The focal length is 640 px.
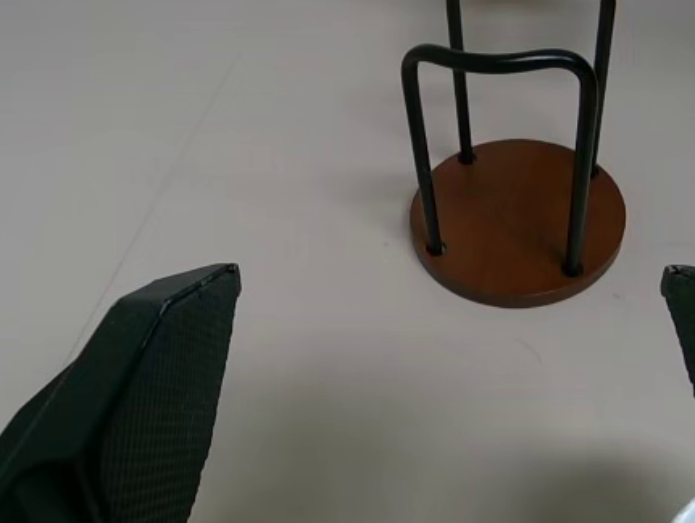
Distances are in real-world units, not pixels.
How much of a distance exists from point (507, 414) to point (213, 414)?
19.8 centimetres

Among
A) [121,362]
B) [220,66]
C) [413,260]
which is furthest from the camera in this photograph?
[220,66]

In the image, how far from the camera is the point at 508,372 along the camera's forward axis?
0.277 metres

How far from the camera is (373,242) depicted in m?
0.330

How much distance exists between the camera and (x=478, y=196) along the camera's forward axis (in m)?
0.323

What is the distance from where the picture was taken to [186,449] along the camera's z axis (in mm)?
80

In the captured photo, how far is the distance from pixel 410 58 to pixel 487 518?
0.565 ft

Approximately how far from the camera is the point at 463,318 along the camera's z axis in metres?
0.297

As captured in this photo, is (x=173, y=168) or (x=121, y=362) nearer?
(x=121, y=362)

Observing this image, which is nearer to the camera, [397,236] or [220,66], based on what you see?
[397,236]

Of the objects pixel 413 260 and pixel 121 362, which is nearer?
pixel 121 362

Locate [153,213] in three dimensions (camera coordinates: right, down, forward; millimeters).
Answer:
(-114, -28, 381)

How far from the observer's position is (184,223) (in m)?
0.372

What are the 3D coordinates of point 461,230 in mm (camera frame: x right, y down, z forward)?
(57, -16, 312)

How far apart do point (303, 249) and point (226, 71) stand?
6.83 inches

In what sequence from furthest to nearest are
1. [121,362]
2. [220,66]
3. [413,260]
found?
[220,66] → [413,260] → [121,362]

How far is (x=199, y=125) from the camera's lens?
1.363ft

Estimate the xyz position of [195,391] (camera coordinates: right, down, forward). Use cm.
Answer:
(-1.9, 1.7, 8.4)

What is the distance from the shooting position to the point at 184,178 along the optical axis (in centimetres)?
39.1

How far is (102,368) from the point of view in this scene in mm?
67

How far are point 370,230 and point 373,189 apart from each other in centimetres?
2.7

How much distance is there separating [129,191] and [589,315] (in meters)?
0.276

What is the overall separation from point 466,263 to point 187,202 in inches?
6.86
